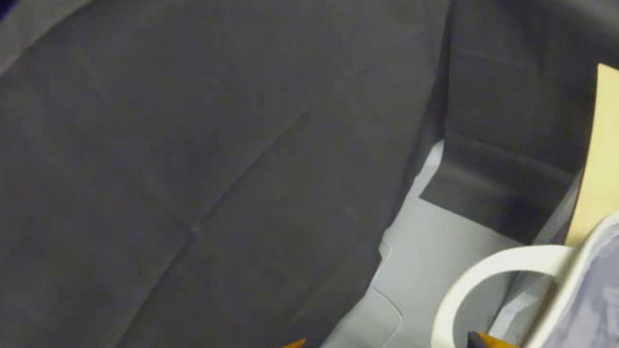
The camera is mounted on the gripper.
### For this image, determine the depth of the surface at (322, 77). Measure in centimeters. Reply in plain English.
The depth is 57.9 centimeters.

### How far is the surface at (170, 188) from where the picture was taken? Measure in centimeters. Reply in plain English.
Depth: 43.7 centimeters.

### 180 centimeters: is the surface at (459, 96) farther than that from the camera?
No

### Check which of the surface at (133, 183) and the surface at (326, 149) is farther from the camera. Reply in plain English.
I'd go with the surface at (326, 149).

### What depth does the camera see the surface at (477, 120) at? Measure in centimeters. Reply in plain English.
104.6 centimeters from the camera.

